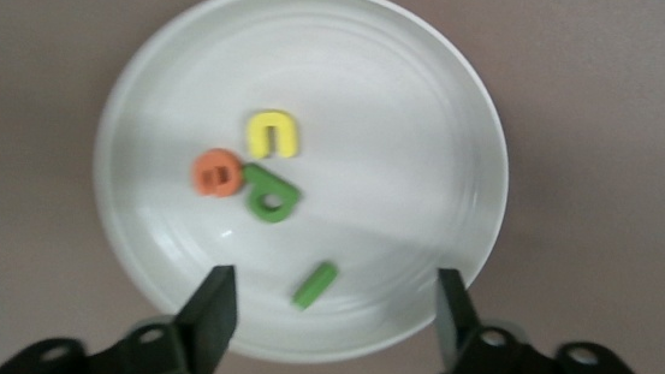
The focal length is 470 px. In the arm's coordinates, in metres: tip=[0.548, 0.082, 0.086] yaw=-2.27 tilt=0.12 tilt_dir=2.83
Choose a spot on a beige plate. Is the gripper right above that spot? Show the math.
Beige plate: pixel (462, 119)
Going straight down, the gripper lands at: (340, 192)
Gap right in the image ≈ 0.062 m
Gap up in the image ≈ 0.042 m
Image right, in the arm's axes = (cos(yaw), sin(yaw)) = (cos(-2.27), sin(-2.27)) = (-0.644, -0.765)
Image up, in the arm's axes = (-sin(yaw), cos(yaw)) = (0.765, -0.644)
Move = gap right × image right + gap up × image up = 0.062 × (-0.644, -0.765) + 0.042 × (0.765, -0.644) = (-0.008, -0.074) m
Target = tip + move = (0.548, 0.082) + (-0.008, -0.074) = (0.540, 0.008) m
Distance to move = √((-0.008)² + (-0.074)²) = 0.074 m
Lined up (within 0.02 m)? 0.074 ≥ 0.02, so no
